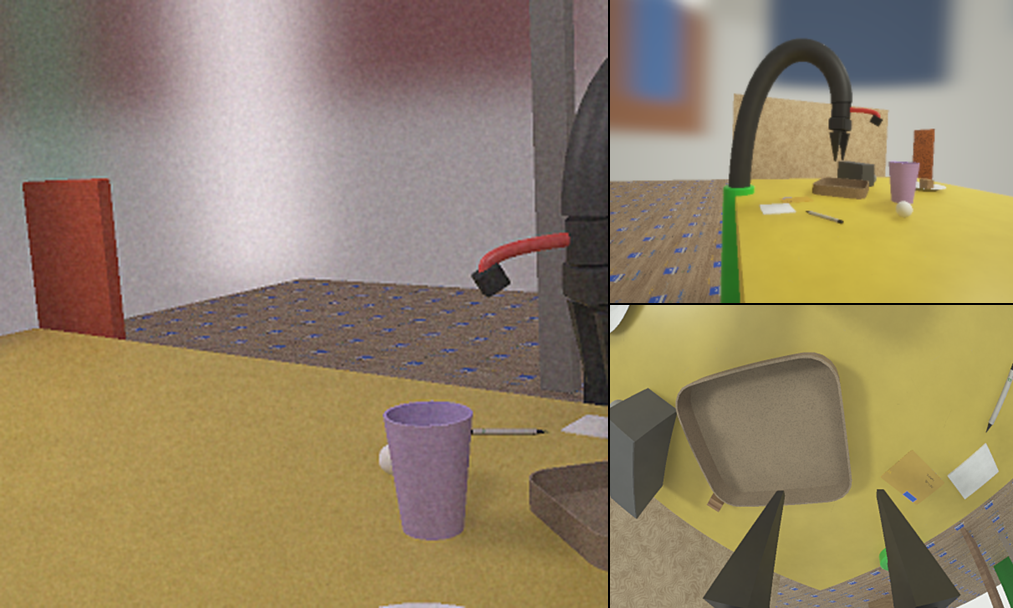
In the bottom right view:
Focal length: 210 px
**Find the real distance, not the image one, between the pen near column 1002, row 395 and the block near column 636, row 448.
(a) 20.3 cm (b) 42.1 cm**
b

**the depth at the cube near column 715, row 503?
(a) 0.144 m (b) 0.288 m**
b

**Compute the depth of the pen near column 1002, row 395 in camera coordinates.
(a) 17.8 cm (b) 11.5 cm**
a

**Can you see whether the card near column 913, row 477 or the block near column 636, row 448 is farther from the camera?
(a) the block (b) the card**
b

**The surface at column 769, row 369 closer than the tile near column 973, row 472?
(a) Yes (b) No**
a

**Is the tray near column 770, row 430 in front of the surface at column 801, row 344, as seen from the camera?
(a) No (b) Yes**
a

